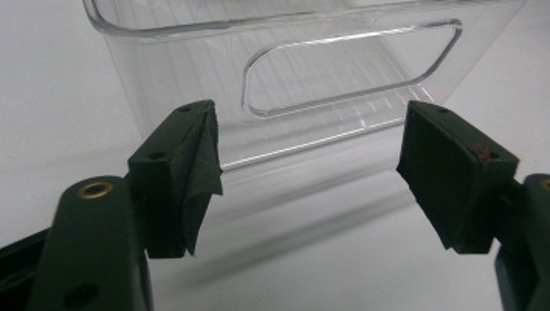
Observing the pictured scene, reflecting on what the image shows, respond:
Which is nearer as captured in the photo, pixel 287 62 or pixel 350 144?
pixel 350 144

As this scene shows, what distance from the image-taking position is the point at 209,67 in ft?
0.314

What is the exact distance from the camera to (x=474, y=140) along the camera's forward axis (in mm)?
83

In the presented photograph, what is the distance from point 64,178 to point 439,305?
0.529ft

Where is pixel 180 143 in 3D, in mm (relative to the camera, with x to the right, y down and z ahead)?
(-21, -3, 78)

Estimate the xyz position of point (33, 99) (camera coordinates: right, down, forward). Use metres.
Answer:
(-0.111, -0.026, 0.160)

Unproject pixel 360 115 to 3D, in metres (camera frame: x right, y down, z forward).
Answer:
(0.046, -0.022, 0.178)

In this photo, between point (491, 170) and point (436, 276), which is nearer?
point (491, 170)

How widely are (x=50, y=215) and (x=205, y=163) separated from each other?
8.2 cm

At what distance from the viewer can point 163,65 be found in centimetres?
8.9

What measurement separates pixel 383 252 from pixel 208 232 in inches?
2.92

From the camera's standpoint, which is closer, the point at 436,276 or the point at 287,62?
the point at 436,276

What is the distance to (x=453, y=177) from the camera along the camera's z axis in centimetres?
8.5

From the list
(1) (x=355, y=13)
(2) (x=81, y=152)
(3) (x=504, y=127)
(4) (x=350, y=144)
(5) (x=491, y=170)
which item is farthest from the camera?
(3) (x=504, y=127)

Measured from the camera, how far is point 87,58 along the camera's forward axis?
0.581 feet

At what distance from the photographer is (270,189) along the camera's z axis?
15.2 centimetres

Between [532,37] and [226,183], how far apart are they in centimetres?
26.5

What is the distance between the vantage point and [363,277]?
136mm

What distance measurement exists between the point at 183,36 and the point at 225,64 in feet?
0.057

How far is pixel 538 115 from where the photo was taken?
0.658 feet

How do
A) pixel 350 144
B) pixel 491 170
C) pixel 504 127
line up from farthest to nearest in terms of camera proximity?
pixel 504 127
pixel 350 144
pixel 491 170

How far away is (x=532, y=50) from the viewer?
0.238 metres

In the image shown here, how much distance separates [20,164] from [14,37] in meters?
0.080
